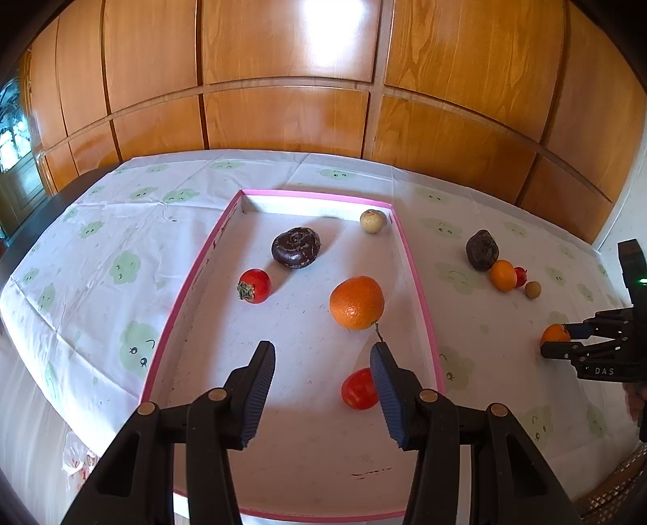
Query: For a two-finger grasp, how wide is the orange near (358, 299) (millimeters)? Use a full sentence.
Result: The true width of the orange near (358, 299) is 40 millimetres.
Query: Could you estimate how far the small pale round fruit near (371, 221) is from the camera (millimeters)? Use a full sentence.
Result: The distance between the lens and the small pale round fruit near (371, 221) is 267 millimetres.
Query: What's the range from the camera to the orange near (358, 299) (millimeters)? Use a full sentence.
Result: The orange near (358, 299) appears at a camera distance of 170 millimetres.
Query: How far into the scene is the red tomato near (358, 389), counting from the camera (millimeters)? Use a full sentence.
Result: The red tomato near (358, 389) appears at a camera distance of 140 millimetres.
